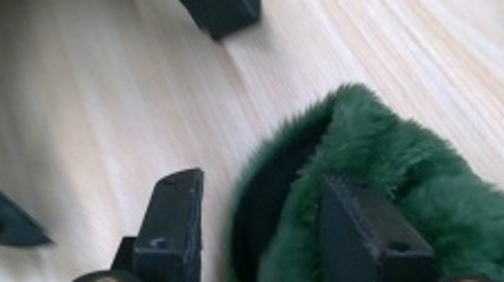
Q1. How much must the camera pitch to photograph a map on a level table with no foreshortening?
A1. 33 deg

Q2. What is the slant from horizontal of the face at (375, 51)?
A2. 0 deg

